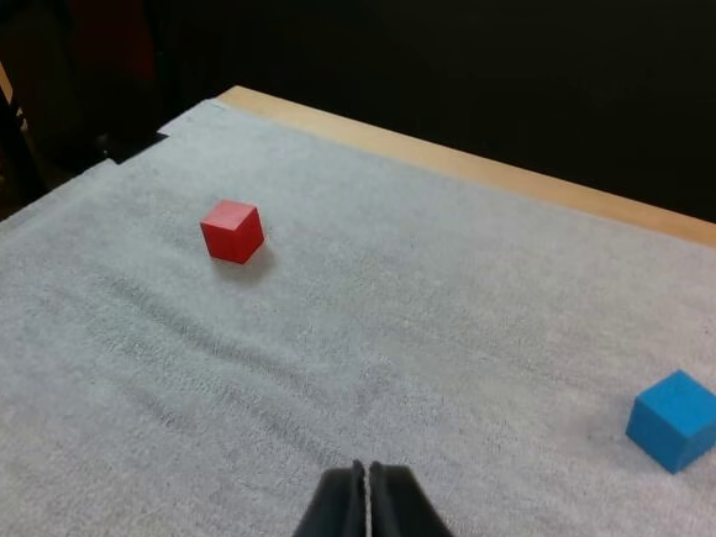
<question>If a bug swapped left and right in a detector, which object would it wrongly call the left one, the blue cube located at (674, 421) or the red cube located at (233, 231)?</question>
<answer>The blue cube</answer>
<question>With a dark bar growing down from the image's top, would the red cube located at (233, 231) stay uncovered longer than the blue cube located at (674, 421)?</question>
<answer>No</answer>
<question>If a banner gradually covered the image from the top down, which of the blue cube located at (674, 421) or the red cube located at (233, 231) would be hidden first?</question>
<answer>The red cube</answer>
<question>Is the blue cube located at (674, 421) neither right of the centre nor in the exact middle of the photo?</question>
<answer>No</answer>
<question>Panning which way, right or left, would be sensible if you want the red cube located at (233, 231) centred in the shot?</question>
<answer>Left</answer>
